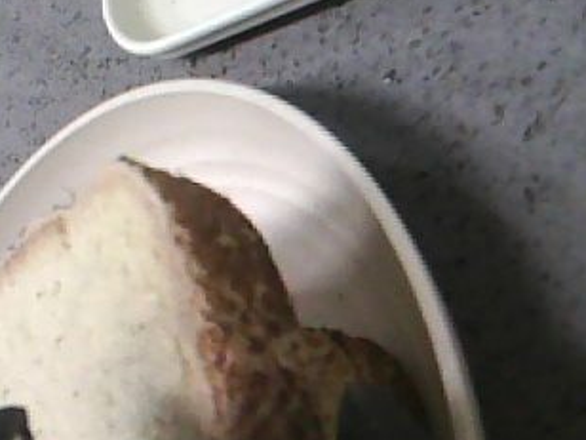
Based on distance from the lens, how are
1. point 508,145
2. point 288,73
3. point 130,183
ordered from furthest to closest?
point 288,73 > point 508,145 > point 130,183

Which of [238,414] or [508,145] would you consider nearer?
[238,414]

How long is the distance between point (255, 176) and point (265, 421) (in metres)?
0.097

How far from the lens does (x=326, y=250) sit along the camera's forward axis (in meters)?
0.194

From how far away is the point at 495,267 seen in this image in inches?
6.89

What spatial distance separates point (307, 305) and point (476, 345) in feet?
0.122

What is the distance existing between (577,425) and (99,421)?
7.6 centimetres

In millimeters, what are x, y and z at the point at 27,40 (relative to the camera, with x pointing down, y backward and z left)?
(-63, -323, 94)

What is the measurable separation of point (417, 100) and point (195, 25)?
6.5 centimetres

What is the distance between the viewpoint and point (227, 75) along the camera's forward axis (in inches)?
9.58

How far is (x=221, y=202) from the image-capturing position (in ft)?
0.433

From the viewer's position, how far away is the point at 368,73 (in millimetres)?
210

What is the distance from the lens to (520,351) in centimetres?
16.7

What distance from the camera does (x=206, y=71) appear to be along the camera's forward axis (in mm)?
250

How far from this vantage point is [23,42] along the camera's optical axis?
325 millimetres

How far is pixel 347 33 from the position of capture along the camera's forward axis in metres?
0.218

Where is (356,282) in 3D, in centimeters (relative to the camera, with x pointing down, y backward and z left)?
(1.2, -18.2, -1.2)

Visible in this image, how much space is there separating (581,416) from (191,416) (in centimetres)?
7.0

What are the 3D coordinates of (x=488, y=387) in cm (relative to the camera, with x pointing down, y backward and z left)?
(2.9, -16.9, -3.3)

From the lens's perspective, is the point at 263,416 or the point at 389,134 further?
the point at 389,134

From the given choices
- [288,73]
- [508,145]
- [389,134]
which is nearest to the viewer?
[508,145]

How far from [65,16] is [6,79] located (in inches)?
1.41

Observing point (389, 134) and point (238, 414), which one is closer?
point (238, 414)
